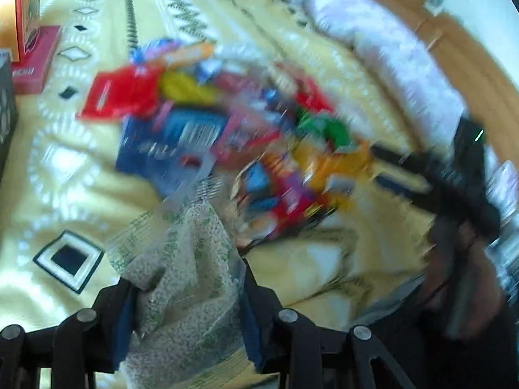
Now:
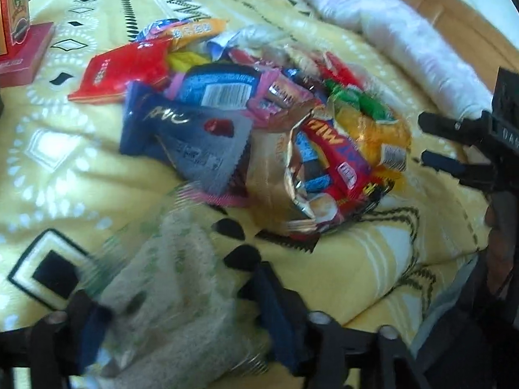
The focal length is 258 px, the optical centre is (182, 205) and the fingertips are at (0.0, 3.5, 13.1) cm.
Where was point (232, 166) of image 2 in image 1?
[196, 191]
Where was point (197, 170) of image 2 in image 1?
[170, 193]
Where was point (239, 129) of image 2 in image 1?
[204, 165]
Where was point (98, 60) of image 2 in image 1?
[100, 82]
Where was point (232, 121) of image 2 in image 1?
[199, 157]
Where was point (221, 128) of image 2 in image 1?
[191, 162]
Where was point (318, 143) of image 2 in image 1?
[270, 173]
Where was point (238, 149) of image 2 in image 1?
[200, 181]
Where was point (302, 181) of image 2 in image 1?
[246, 206]
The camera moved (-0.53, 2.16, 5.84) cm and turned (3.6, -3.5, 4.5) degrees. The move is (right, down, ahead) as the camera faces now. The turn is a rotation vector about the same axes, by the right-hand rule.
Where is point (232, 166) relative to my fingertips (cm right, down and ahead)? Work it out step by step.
Match in image 1: (196, 191)
Lens distortion: small
Corrected for the turn = (196, 191) rotated by (-3.6, 3.5, -4.5) degrees = (211, 206)
Disparity in y = 206 - 166 = 40 px
Pixels from centre = 206 - 205 = 1 px
Depth = (focal length * move down - pixels from centre * move ahead) / disparity = (258 * 2.16 - 1 * 5.84) / 40 = (557.28 - 5.84) / 40 = 551.44 / 40 = 13.8 cm
Right of the camera = (x - centre x) * depth / focal length = (232 - 182) * 13.8 / 258 = 2.7 cm
Down from the camera = (y - centre y) * depth / focal length = (166 - 205) * 13.8 / 258 = -2.1 cm
From the fingertips = (right, down, depth) - fingertips = (2.7, -2.1, 13.8) - (0.0, 3.5, 13.1) = (2.7, -5.6, 0.7) cm
If I closed now, would that point be between the fingertips? no
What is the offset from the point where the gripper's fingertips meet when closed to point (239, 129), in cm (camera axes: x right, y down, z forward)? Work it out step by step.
Match in image 1: (204, 165)
Lens distortion: small
Corrected for the turn = (204, 165) rotated by (-3.6, 3.5, -4.5) degrees = (217, 179)
Disparity in y = 179 - 129 = 50 px
Pixels from centre = 179 - 205 = -26 px
Depth = (focal length * move down - pixels from centre * move ahead) / disparity = (258 * 2.16 - (-26) * 5.84) / 50 = (557.28 - (-151.84)) / 50 = 709.12 / 50 = 14.2 cm
Right of the camera ≈ 3.3 cm
Down from the camera ≈ -4.4 cm
From the fingertips = (right, down, depth) - fingertips = (3.3, -4.4, 14.2) - (0.0, 3.5, 13.1) = (3.3, -7.9, 1.1) cm
If I closed now, would that point be between the fingertips? no
